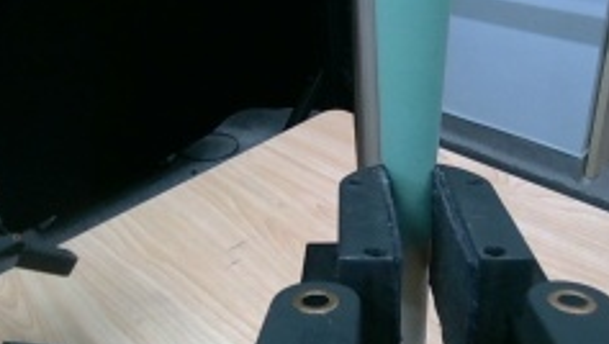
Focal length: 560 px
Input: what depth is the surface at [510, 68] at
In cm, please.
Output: 164.5 centimeters
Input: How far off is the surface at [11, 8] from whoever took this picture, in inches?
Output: 51.1 inches
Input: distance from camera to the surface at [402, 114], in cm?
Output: 9.0 centimeters
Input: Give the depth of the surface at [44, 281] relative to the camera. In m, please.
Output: 0.566 meters
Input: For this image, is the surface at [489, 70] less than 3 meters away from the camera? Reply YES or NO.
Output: YES
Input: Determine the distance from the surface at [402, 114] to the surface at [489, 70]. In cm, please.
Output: 174.1 centimeters
